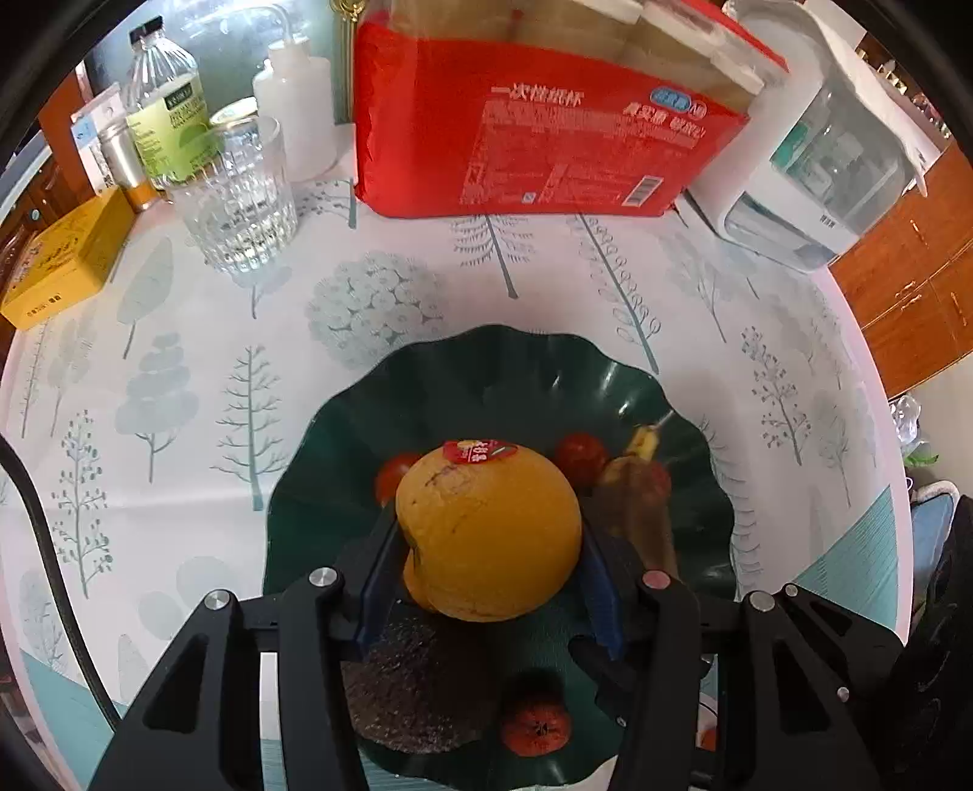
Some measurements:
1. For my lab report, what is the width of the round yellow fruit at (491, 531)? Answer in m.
0.047 metres wide.
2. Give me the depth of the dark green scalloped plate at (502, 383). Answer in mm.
Roughly 191 millimetres from the viewpoint.
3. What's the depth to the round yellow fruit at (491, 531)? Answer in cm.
Maybe 8.4 centimetres.
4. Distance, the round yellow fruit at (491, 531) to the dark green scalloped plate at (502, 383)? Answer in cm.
Roughly 11.6 centimetres.
